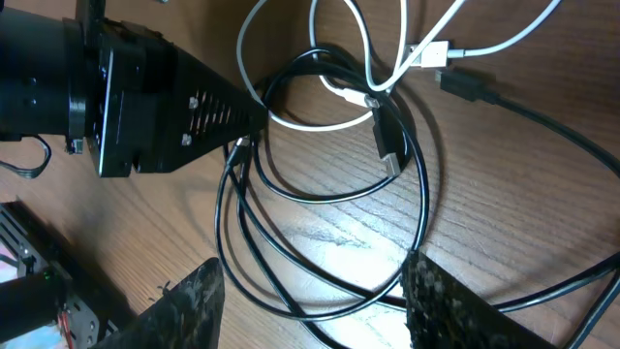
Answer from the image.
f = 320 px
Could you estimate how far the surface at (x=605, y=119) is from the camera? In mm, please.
143 millimeters
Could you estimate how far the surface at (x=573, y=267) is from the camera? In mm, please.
153 millimeters
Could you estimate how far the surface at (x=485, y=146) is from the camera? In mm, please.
167 millimeters
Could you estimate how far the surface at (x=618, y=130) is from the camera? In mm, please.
141 millimeters
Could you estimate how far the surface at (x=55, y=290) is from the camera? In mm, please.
371 millimeters
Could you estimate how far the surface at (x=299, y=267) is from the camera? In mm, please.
229 millimeters
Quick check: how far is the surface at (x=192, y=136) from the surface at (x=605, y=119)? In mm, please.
205 millimeters
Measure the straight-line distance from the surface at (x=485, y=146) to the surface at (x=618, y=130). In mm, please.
53 millimeters
